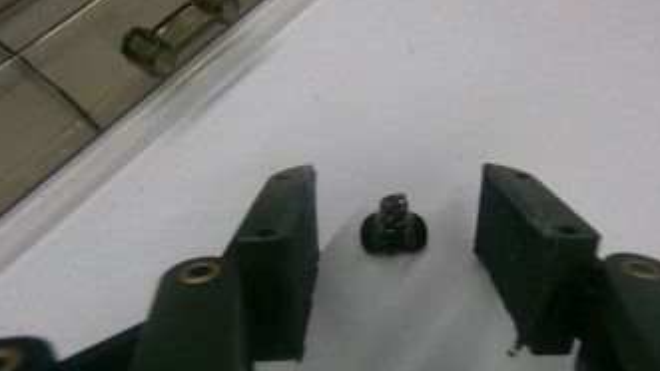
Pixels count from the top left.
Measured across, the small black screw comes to 1.5 cm.
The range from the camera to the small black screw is 10.7 cm.
